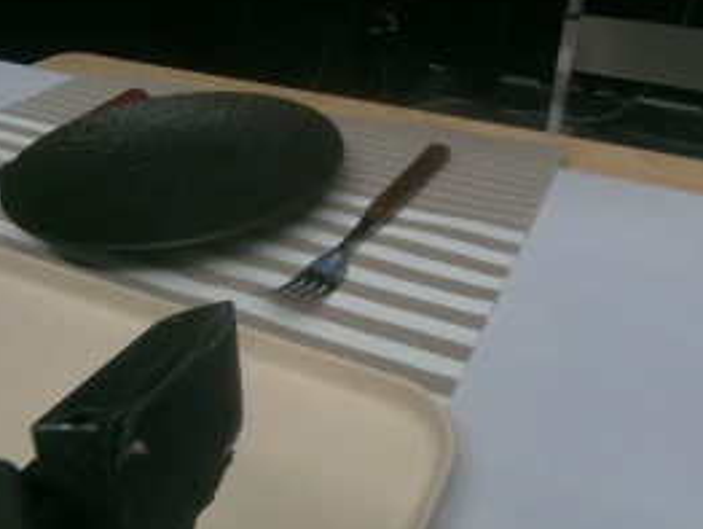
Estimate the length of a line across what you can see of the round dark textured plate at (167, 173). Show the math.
True size ≈ 20.5 cm
Opposite edges: (0, 195), (343, 146)
Size in pixels = sqrt((343 - 0)^2 + (195 - 146)^2) = 346 px
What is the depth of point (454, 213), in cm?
36.7
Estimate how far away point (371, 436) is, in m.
0.237
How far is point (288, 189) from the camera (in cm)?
36.0
